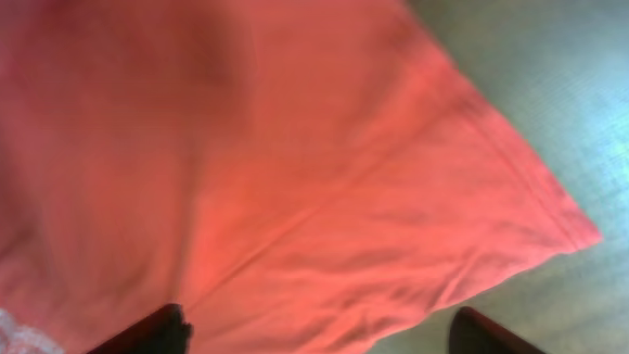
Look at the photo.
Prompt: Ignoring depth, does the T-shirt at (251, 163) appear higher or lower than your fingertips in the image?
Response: higher

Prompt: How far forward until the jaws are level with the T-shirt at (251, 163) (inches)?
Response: 6.3 inches

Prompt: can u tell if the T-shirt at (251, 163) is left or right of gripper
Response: left

